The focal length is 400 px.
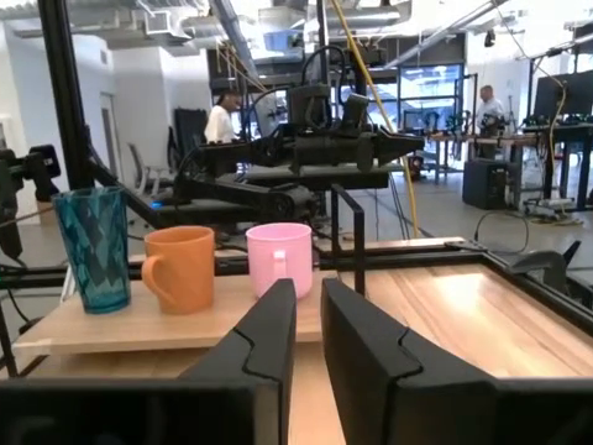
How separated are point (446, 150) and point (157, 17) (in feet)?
13.030

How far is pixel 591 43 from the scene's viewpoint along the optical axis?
5.181m

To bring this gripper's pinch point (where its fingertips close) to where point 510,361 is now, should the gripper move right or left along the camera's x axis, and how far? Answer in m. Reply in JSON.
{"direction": "right", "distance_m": 0.230}

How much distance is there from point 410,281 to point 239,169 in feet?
1.236

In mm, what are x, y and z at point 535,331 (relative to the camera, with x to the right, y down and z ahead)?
(296, 136, 510)

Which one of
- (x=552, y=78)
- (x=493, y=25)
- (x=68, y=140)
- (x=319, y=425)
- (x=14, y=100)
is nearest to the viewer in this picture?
(x=319, y=425)

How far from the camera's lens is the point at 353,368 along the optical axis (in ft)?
0.258

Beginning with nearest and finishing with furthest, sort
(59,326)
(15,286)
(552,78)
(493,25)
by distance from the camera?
(59,326)
(15,286)
(552,78)
(493,25)

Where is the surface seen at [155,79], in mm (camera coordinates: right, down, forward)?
(-1886, -1897, 5230)

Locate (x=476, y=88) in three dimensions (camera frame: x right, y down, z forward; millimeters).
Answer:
(2310, -1728, 5288)

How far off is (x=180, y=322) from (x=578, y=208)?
4.757 m

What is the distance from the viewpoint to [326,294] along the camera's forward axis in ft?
0.318

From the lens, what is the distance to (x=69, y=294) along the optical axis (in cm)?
63.7

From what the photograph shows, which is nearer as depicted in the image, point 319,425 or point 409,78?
point 319,425

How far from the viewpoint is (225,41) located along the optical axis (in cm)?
523.7

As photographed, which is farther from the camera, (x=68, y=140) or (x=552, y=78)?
(x=552, y=78)

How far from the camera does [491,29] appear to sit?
5260mm

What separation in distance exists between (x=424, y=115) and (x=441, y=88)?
411 mm

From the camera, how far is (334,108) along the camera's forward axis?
72.0 cm

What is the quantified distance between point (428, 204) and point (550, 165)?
4.040ft

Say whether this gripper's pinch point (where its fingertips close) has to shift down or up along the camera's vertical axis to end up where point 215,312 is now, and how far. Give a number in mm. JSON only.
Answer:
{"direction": "down", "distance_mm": 93}

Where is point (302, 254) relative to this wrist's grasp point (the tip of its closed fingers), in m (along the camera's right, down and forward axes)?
(0.002, 0.020, 0.394)

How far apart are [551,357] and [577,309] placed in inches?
4.41

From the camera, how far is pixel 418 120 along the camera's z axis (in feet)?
18.062

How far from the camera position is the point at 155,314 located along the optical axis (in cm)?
49.6

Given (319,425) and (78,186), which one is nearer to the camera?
(319,425)

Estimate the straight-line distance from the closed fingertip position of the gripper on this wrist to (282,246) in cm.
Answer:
37.8
